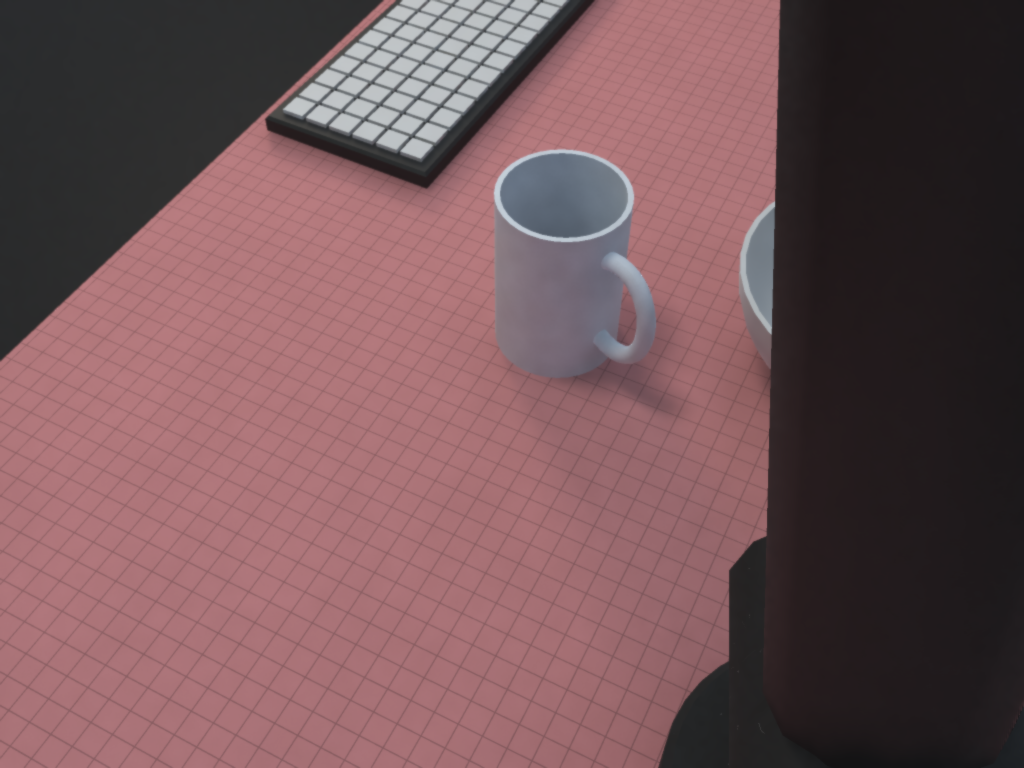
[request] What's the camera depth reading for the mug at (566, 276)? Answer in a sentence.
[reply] The z-distance from the camera to the mug at (566, 276) is 55.6 cm.
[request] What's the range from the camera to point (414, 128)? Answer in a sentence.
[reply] The image puts point (414, 128) at a depth of 73.6 cm.
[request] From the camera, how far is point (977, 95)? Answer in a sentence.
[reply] The distance from the camera to point (977, 95) is 14.5 cm.
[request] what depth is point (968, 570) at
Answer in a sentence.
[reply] The estimated depth of point (968, 570) from the camera is 22.8 cm.
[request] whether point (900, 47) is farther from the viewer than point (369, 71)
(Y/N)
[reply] N
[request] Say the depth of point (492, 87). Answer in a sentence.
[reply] Point (492, 87) appears at a camera distance of 77.1 cm.
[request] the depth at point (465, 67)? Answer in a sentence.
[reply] The distance from the camera to point (465, 67) is 78.1 cm.
